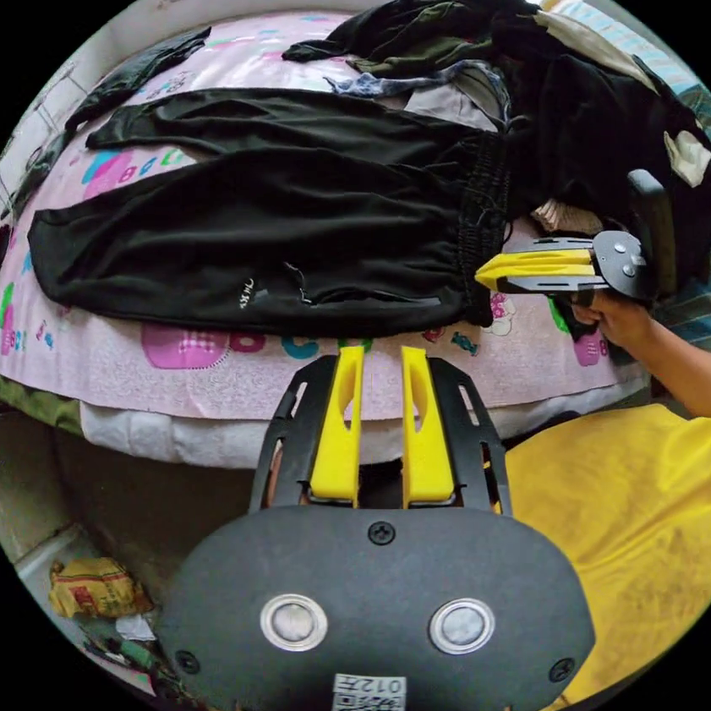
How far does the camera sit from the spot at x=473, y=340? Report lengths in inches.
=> I'd estimate 12.6 in.
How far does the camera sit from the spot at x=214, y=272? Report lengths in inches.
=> I'd estimate 9.9 in.
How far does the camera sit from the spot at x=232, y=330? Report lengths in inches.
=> I'd estimate 10.3 in.
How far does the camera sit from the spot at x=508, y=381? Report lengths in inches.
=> I'd estimate 12.6 in.
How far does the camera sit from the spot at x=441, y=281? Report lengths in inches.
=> I'd estimate 11.3 in.
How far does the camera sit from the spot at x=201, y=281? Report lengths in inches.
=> I'd estimate 9.7 in.
